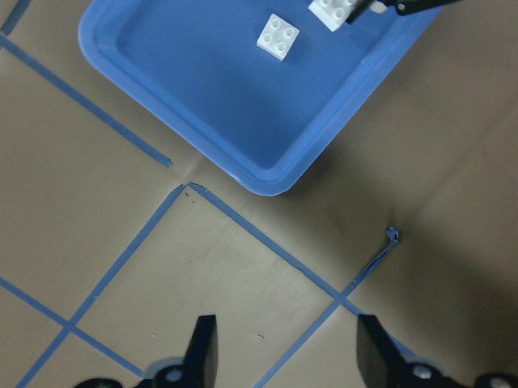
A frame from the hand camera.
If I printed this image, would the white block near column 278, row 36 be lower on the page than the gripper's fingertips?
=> No.
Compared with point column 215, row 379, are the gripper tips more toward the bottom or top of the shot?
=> The gripper tips are nearer the top of the shot than point column 215, row 379.
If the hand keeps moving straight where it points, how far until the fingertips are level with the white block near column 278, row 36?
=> The white block near column 278, row 36 is 0.24 m ahead.
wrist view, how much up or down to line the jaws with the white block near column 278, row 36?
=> 0.19 m up.
